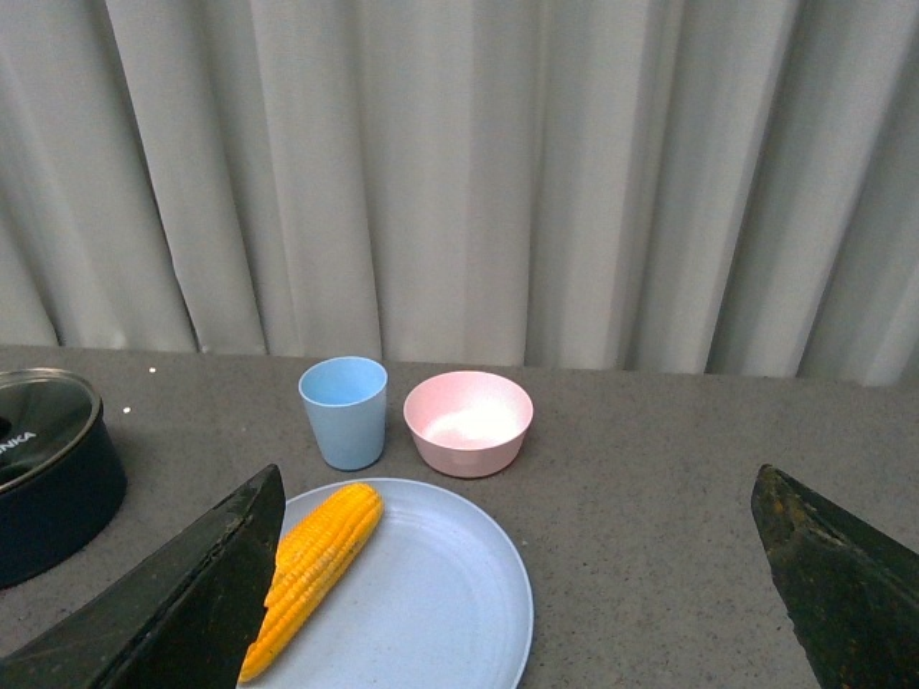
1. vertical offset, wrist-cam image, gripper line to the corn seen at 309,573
Down by 24.6 cm.
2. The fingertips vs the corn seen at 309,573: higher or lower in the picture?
Higher.
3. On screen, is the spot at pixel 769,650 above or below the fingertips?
Below.
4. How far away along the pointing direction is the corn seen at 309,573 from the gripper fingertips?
17.7 cm.
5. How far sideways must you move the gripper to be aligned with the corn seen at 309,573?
Left by 10.9 cm.
